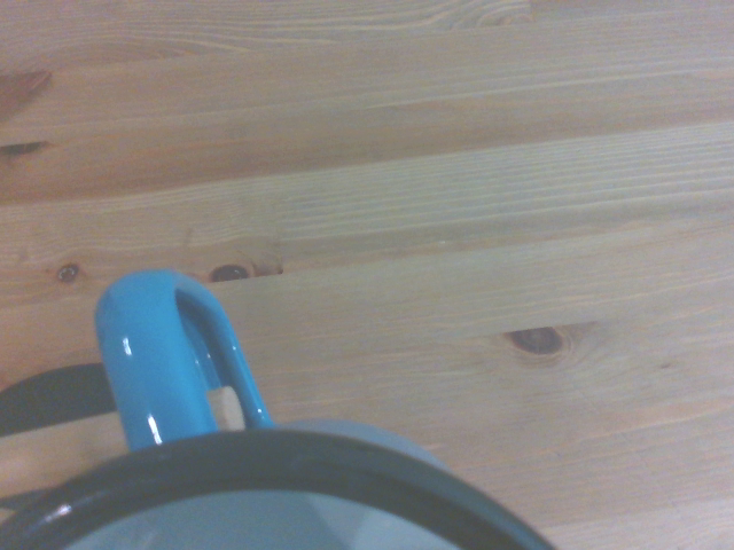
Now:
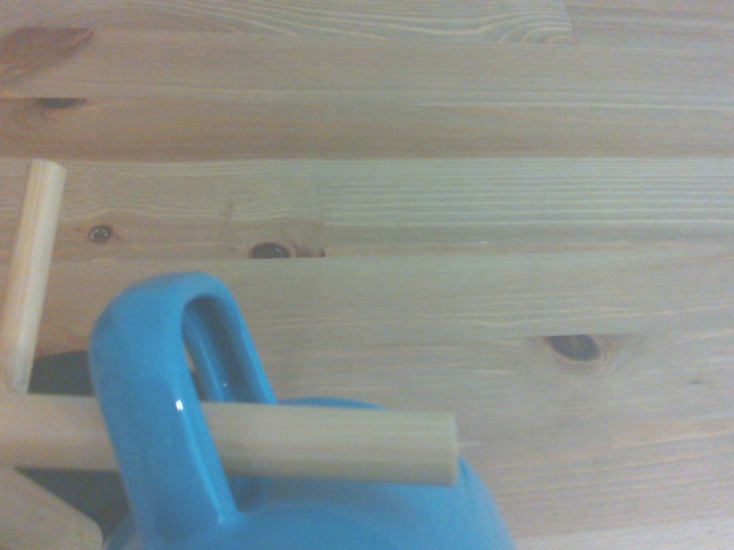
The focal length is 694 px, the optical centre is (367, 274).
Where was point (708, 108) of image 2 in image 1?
[679, 72]
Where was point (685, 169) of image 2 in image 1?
[654, 141]
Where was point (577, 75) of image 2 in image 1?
[537, 54]
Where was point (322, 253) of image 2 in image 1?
[280, 270]
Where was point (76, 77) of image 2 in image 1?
[37, 121]
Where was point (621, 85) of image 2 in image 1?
[584, 59]
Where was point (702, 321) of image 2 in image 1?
[672, 301]
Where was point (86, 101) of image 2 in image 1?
[48, 143]
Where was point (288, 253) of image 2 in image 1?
[247, 273]
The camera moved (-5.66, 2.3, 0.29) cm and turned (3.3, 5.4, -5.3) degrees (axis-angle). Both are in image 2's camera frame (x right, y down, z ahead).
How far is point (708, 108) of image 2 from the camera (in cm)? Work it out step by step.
Match in image 1: (679, 72)
Lens distortion: small
Without the rotation = (679, 72) rotated by (-3.3, -5.4, 5.3) degrees = (614, 146)
Shift in x = 614 − 708 = -94 px
Pixels from centre = 614 − 367 = 247 px
Depth = (focal length × move right − pixels from centre × move ahead) ÷ shift = (694 × (-5.66) − 247 × 0.29) ÷ (-94) = (-3928.04 − 71.63) ÷ (-94) = -3999.67 ÷ (-94) = 42.5 cm
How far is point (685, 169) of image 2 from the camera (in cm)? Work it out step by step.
Match in image 1: (654, 141)
Lens distortion: small
Without the rotation = (654, 141) rotated by (-3.3, -5.4, 5.3) degrees = (587, 209)
Shift in x = 587 − 685 = -98 px
Pixels from centre = 587 − 367 = 220 px
Depth = (focal length × move right − pixels from centre × move ahead) ÷ shift = (694 × (-5.66) − 220 × 0.29) ÷ (-98) = (-3928.04 − 63.8) ÷ (-98) = -3991.84 ÷ (-98) = 40.7 cm
